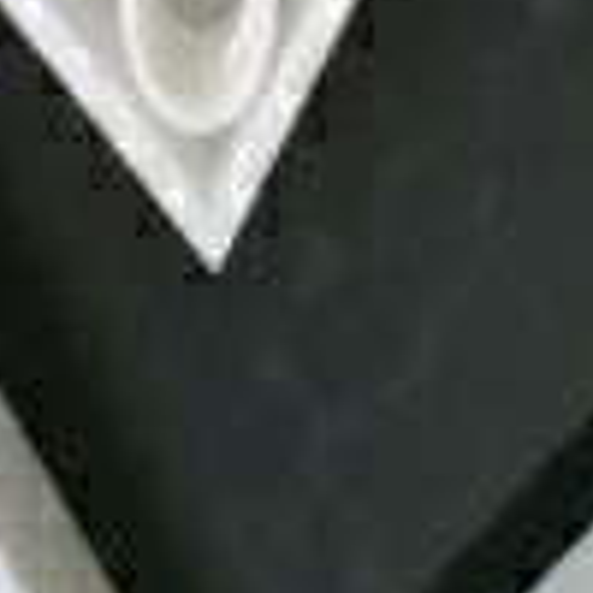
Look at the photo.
Question: How far back is point <501, 317> relative to point <293, 85>, as seen by the camera?
[A] 3 centimetres
[B] 4 centimetres
[C] 5 centimetres
[D] 2 centimetres
Answer: [C]

Question: What is the Euclidean distance between point <317, 228> and point <501, 317>?
[A] 11 centimetres
[B] 47 centimetres
[C] 5 centimetres
[D] 23 centimetres
Answer: [C]

Question: which one closer to camera, point <317, 228> or point <252, 2>?
[A] point <252, 2>
[B] point <317, 228>
Answer: [A]

Question: Checking: how far is point <32, 453> from my camera right now?
[A] 17 centimetres
[B] 8 centimetres
[C] 24 centimetres
[D] 12 centimetres
Answer: [C]

Question: Let me know the depth of point <400, 305>.
[A] 6 centimetres
[B] 24 centimetres
[C] 12 centimetres
[D] 50 centimetres
Answer: [B]

Question: does the camera sit more than 9 centimetres from point <26, 85>
[A] No
[B] Yes
Answer: [B]

Question: Measure the straight-line distance from point <26, 85> to point <252, 2>.
[A] 11 centimetres
[B] 6 centimetres
[C] 2 centimetres
[D] 3 centimetres
Answer: [B]

